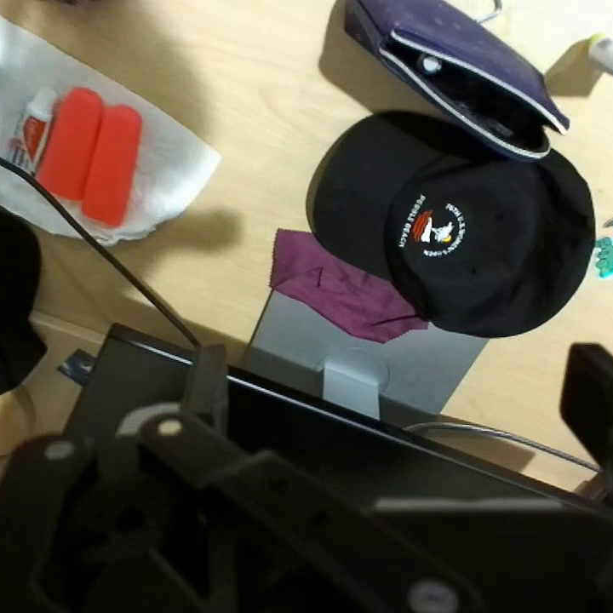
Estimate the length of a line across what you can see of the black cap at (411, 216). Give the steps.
True span ≈ 25.9 cm
Edge pixels: (311, 189), (587, 264)
Span in pixels = sqrt((587 - 311)^2 + (264 - 189)^2) = 286 px
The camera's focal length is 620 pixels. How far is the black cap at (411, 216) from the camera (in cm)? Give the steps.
Distance = focal length * true span / span in pixels = 620 * 25.9 / 286 = 56.1 cm
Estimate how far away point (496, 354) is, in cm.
71.6
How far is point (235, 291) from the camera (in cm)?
68.7
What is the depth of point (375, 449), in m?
0.546
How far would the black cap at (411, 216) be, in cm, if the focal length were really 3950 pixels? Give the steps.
Distance = focal length * true span / span in pixels = 3950 * 25.9 / 286 = 357.7 cm
